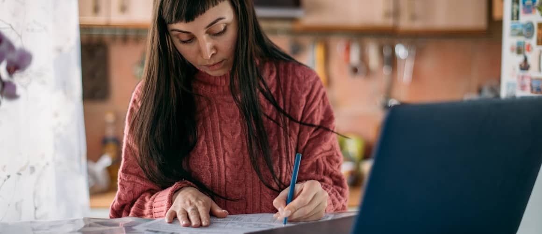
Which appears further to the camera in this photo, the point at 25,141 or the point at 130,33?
the point at 130,33

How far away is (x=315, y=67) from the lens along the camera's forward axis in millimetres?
2785

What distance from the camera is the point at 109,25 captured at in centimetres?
243

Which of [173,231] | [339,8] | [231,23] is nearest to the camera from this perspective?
[173,231]

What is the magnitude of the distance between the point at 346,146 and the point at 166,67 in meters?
1.84

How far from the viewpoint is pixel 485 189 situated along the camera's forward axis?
0.62m

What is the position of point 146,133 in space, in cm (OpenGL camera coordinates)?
(-26, -3, -104)

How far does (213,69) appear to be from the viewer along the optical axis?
108 centimetres

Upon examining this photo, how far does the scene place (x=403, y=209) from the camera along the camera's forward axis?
568 mm

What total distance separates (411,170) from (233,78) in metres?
0.63

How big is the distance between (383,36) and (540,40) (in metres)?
1.78

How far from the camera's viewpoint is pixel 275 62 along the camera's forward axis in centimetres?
117

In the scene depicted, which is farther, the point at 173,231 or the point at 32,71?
the point at 32,71

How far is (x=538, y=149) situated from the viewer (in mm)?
656

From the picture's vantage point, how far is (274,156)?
1135 millimetres

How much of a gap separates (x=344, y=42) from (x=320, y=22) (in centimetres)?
31

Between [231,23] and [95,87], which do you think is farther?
[95,87]

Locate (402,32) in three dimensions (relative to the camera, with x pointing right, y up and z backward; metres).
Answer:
(0.69, 0.44, -2.66)

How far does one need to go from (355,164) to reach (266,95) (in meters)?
1.68

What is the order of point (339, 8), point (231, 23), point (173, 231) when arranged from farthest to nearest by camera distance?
point (339, 8), point (231, 23), point (173, 231)

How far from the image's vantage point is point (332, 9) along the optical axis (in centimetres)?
253

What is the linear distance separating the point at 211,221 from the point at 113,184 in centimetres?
177

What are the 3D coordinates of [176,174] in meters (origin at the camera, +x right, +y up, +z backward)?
(-0.20, -0.12, -1.07)
